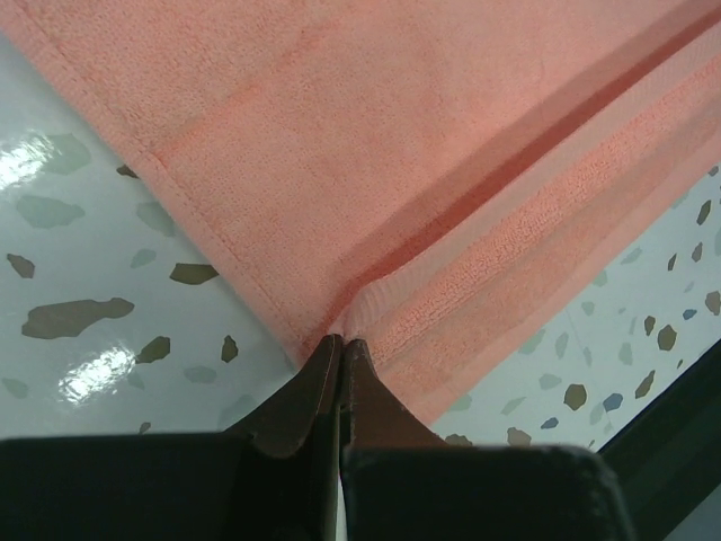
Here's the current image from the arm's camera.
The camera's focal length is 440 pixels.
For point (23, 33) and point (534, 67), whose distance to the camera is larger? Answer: Point (534, 67).
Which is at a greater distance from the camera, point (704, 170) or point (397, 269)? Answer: Point (704, 170).
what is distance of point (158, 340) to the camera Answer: Roughly 15.0 centimeters.
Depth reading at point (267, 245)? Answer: Roughly 15.3 centimeters.
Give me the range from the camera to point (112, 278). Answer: Roughly 14.0 centimeters.
